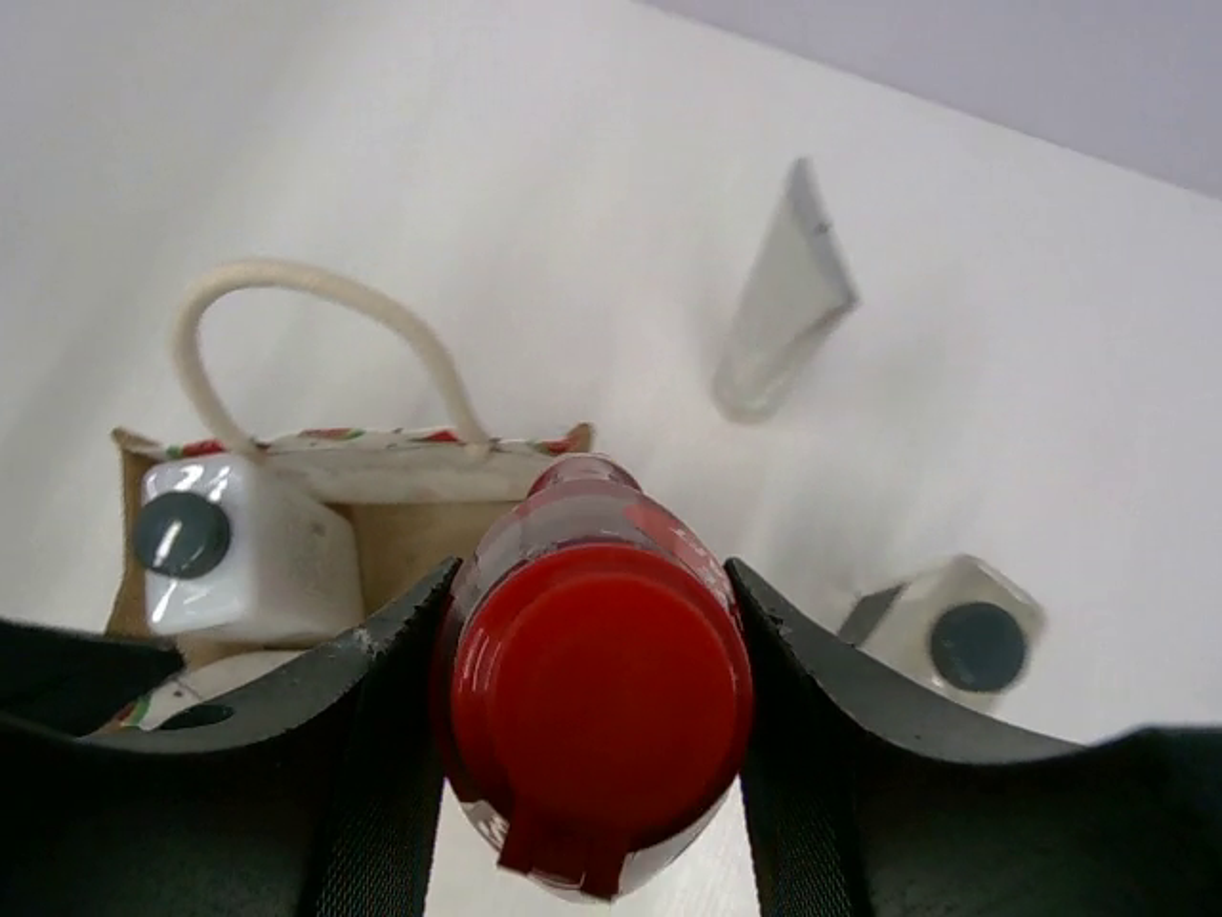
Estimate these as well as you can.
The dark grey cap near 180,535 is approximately 1.5 inches in width.
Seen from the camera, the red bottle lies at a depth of 3.4 inches.
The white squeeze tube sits 13.7 inches from the camera.
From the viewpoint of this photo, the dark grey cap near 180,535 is 11.7 inches away.
